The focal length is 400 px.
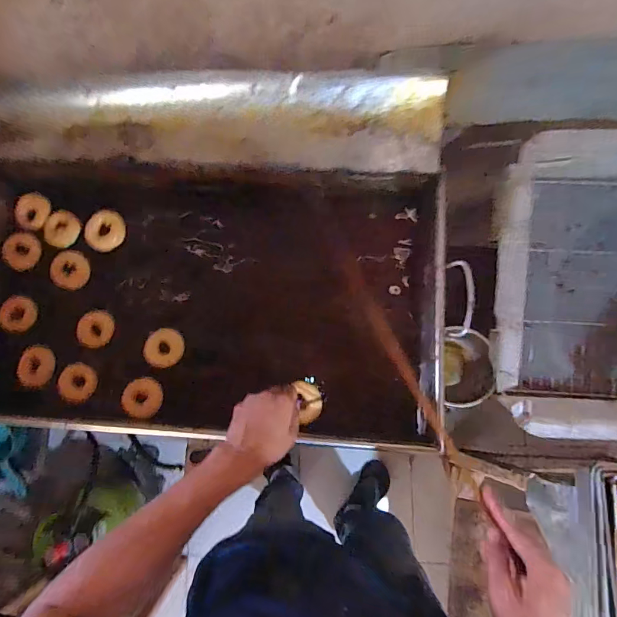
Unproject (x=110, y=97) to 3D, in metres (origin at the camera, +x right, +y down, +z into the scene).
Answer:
(-0.343, -0.361, 0.677)

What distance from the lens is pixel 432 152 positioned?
28.16 inches

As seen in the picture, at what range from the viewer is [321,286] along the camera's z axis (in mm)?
786

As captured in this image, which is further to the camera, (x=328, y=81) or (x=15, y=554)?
(x=15, y=554)

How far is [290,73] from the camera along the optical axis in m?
0.672

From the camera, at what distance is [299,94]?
0.694 meters

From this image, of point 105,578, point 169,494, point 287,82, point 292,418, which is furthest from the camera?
point 287,82

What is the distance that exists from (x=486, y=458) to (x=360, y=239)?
0.880 metres

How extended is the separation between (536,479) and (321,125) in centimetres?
83.3

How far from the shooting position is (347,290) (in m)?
0.788

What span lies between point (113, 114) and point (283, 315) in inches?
18.54

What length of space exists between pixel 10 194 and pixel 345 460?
49.90 inches

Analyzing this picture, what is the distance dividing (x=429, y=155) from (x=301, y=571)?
0.661m

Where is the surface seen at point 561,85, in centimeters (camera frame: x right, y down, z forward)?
(44.5, -39.4, 78.4)

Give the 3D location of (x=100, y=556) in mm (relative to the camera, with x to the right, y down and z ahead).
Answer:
(-218, 260, 386)

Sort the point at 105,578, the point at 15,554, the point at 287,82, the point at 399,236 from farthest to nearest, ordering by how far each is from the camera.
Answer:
1. the point at 15,554
2. the point at 399,236
3. the point at 287,82
4. the point at 105,578

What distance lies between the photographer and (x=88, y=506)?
1112 mm

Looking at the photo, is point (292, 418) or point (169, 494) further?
point (292, 418)

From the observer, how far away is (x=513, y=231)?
703 millimetres

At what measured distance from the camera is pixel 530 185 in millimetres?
682

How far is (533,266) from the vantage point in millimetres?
796

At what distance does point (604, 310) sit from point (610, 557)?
0.414 m

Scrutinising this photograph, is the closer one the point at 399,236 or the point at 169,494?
the point at 169,494
